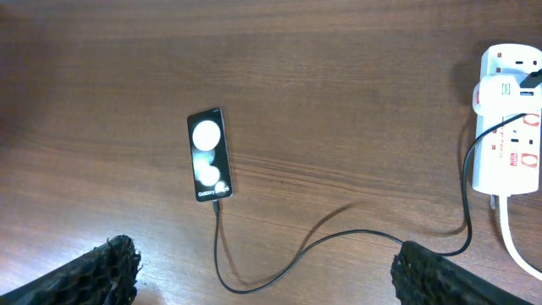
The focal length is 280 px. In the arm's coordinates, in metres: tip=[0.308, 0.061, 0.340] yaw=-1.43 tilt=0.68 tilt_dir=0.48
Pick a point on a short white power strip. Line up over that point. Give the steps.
Short white power strip: pixel (506, 156)
Going straight down, the gripper lands at: (329, 219)
Gap right in the picture ≈ 0.232 m
Gap up in the picture ≈ 0.083 m
Picture right, in the arm's axes = (cos(yaw), sin(yaw)) = (cos(-1.43), sin(-1.43)) = (0.140, -0.990)
Picture up, in the arm's axes = (-sin(yaw), cos(yaw)) = (0.990, 0.140)
Move = gap right * picture right + gap up * picture up = 0.232 * (0.140, -0.990) + 0.083 * (0.990, 0.140) = (0.115, -0.218) m
Goal = tip + move = (0.308, 0.061) + (0.115, -0.218) = (0.423, -0.157) m
Length of the move = sqrt(0.115^2 + (-0.218)^2) = 0.246 m
Already lined up (within 0.02 m)? 0.246 >= 0.02, so no
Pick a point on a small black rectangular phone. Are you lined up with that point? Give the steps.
Small black rectangular phone: pixel (213, 185)
Going straight down, the gripper lands at: (329, 219)
Gap right in the picture ≈ -0.195 m
Gap up in the picture ≈ 0.054 m
Picture right, in the arm's axes = (cos(yaw), sin(yaw)) = (cos(-1.43), sin(-1.43)) = (0.140, -0.990)
Picture up, in the arm's axes = (-sin(yaw), cos(yaw)) = (0.990, 0.140)
Move = gap right * picture right + gap up * picture up = -0.195 * (0.140, -0.990) + 0.054 * (0.990, 0.140) = (0.026, 0.201) m
Goal = tip + move = (0.308, 0.061) + (0.026, 0.201) = (0.334, 0.262) m
Length of the move = sqrt(0.026^2 + 0.201^2) = 0.203 m
Lined up (within 0.02 m)? 0.203 >= 0.02, so no
